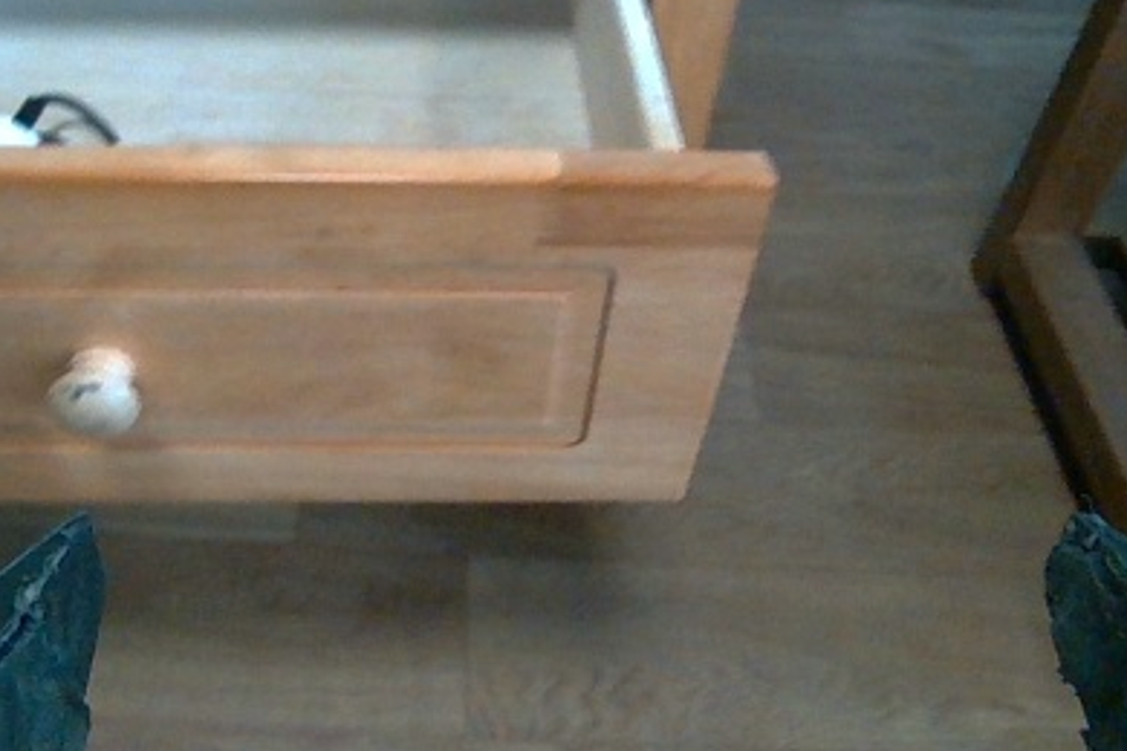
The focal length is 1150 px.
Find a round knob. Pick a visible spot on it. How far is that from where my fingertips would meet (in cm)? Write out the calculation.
Where the fingertips would meet: at (547, 541), depth ≈ 10.0 cm
Round knob: at (96, 400), depth ≈ 31.6 cm
Ahead = object depth − fingertip depth = 31.6 − 10.0 = 21.6 cm
Right of the fingertips ≈ -10.7 cm
Down from the fingertips ≈ 1.0 cm
Distance = √(ahead² + right² + down²) = √(21.6² + (-10.7)² + 1.0²) = 24.1 cm
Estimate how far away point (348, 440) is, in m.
0.362
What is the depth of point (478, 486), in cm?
38.3
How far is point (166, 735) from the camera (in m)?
0.592
